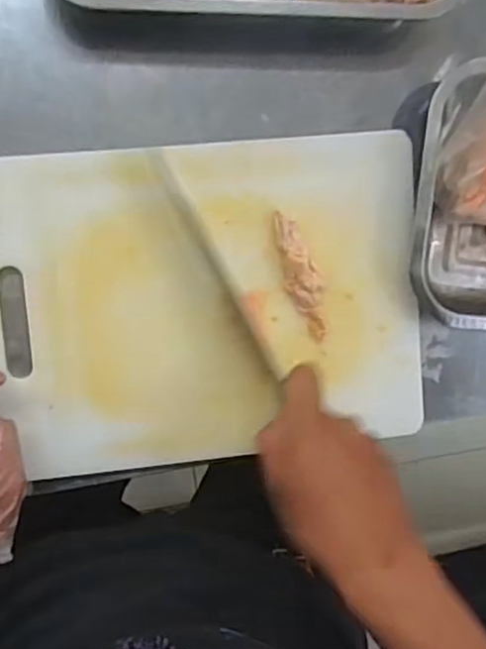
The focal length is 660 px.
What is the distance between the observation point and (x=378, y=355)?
1.802 feet

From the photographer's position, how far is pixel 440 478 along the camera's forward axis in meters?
1.646

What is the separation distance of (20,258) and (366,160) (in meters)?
0.281

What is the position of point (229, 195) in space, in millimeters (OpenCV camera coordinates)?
(-12, -99, 517)

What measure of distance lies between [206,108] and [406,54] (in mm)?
181

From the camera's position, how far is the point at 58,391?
50.8cm

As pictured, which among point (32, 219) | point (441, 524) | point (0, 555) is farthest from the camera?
point (441, 524)

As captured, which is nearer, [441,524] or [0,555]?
[0,555]

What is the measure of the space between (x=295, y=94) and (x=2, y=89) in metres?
0.228

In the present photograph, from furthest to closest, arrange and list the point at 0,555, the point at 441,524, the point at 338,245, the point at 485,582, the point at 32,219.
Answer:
1. the point at 441,524
2. the point at 485,582
3. the point at 338,245
4. the point at 32,219
5. the point at 0,555

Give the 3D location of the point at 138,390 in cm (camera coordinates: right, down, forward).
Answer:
(-8.4, 5.3, 52.2)

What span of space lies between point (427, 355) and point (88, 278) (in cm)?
28.8

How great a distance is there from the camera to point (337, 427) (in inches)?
18.49

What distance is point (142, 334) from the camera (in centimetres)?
52.0

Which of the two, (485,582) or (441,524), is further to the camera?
(441,524)

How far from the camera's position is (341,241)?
541 mm

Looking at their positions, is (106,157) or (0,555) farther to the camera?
(106,157)

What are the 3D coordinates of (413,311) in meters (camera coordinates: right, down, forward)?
(0.135, -0.010, 0.553)

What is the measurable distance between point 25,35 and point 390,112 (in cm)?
29.9

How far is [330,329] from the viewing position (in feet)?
1.782

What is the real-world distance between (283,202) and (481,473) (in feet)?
4.266

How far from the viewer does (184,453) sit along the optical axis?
0.525 m

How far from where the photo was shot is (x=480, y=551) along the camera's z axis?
149.4 centimetres
